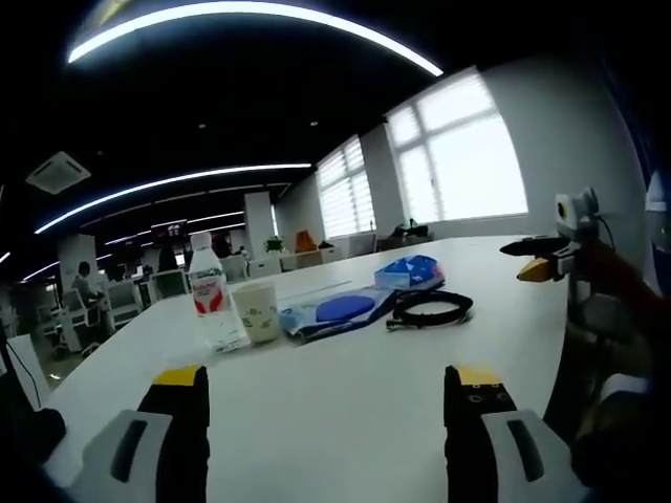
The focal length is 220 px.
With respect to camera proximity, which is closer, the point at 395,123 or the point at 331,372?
the point at 331,372

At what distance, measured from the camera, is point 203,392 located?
0.073 m

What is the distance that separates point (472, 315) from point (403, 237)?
243.6 cm

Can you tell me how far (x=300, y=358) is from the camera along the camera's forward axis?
0.255m

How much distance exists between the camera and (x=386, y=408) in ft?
0.483

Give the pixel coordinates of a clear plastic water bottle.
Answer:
(210, 287)

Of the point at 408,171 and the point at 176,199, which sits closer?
the point at 408,171

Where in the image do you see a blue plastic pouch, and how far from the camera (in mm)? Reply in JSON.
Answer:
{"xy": [340, 310], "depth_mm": 368}

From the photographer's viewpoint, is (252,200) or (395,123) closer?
(395,123)

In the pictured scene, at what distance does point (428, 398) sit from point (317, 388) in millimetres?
104

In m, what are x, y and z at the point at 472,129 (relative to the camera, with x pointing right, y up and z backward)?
(1.600, 1.543, -1.786)

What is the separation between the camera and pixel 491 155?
5.567ft

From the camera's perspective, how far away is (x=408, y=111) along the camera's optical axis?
2.453 metres

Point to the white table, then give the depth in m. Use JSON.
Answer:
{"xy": [346, 420], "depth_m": 0.141}

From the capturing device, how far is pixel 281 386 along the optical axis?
0.199m

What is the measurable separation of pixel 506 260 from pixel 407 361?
0.600 m

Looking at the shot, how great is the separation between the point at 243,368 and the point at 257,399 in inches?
2.85

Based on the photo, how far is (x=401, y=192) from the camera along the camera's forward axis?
2.905m

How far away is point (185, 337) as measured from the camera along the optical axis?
352 mm

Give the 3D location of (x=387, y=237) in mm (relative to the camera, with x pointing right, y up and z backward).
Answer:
(773, 384, -3005)
